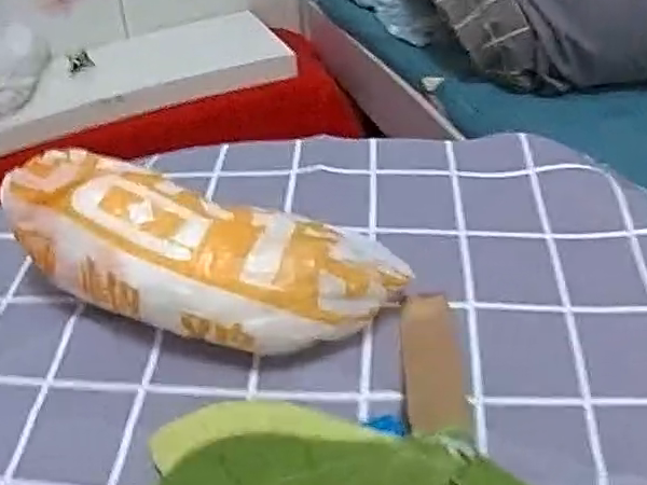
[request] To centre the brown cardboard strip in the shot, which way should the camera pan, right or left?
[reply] Right
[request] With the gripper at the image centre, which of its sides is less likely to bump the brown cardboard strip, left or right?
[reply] Left
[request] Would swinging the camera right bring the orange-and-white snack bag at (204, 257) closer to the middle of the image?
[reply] No
